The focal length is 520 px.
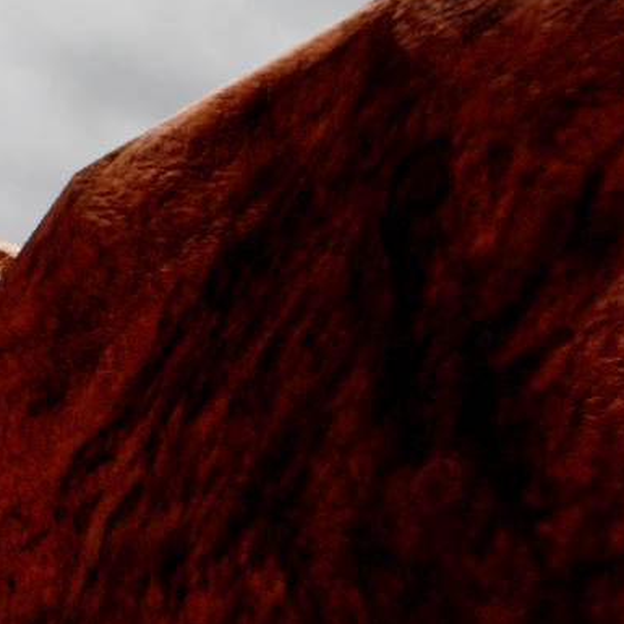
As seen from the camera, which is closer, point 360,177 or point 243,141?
point 360,177

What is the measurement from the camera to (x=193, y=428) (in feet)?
7.78

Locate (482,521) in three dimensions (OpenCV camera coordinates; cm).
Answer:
(50, 61, 146)

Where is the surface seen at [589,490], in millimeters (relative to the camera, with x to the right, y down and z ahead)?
(751, 484, 1345)

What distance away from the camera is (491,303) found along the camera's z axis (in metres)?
1.81

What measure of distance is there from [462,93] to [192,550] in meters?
2.17

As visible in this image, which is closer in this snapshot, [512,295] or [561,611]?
[561,611]

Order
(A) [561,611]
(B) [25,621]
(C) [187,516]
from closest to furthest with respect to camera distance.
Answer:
1. (A) [561,611]
2. (C) [187,516]
3. (B) [25,621]

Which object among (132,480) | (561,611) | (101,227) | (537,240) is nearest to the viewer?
(561,611)

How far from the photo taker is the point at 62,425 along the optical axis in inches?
111

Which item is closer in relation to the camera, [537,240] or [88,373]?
[537,240]

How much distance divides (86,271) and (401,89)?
5.98 ft

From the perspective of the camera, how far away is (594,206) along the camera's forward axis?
1.67 meters

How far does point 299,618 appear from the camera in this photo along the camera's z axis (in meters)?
1.75

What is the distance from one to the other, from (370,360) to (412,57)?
1403 millimetres

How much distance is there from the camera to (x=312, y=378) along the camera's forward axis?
6.99ft

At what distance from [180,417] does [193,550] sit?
1.97ft

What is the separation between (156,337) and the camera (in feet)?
9.01

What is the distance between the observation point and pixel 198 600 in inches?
80.7

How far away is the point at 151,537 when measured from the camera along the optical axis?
2.32 meters

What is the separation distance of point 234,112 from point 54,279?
1302mm

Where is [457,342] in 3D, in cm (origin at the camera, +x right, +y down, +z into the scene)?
(52, 11, 183)

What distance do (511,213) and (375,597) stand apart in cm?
137
